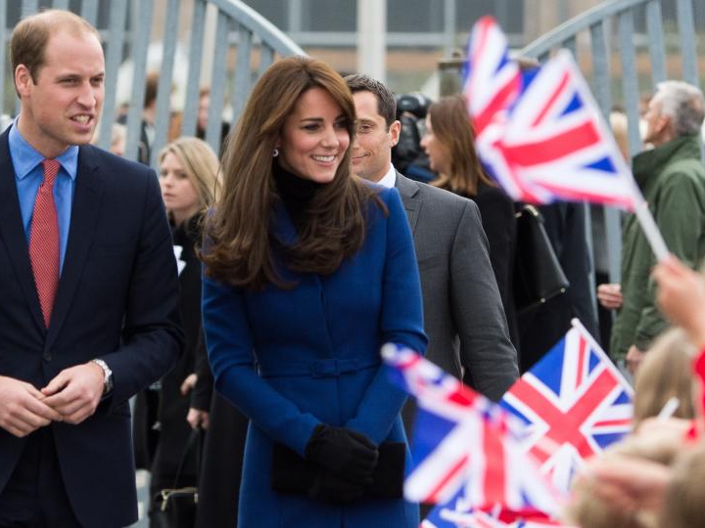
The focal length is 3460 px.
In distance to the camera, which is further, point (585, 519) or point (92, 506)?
point (92, 506)

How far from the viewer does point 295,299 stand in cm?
822

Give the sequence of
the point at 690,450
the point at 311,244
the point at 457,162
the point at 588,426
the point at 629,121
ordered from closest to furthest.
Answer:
the point at 690,450 → the point at 588,426 → the point at 311,244 → the point at 457,162 → the point at 629,121

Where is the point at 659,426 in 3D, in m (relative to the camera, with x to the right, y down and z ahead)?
(0.42, 0.22, 4.70)

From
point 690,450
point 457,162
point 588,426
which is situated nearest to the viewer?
point 690,450

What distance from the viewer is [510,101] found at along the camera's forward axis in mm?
5048

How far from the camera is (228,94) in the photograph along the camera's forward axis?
44.3 m

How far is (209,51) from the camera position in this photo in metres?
49.0

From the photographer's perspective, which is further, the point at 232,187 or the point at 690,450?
the point at 232,187

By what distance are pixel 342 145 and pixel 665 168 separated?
6772mm

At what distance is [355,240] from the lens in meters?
8.23

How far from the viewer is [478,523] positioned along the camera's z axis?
589 cm

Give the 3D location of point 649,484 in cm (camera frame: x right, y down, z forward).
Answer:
(36, 27, 425)

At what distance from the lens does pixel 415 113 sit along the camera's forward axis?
16.9m

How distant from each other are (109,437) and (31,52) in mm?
977

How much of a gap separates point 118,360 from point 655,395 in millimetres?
3349

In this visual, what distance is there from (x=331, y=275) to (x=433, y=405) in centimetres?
341

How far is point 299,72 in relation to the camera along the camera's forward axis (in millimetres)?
8296

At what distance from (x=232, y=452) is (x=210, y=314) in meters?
2.06

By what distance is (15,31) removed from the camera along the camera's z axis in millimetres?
8669

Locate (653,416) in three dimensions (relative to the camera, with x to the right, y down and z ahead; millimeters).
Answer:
(454, 230, 5228)

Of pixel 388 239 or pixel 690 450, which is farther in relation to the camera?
pixel 388 239

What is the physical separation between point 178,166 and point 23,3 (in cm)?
90
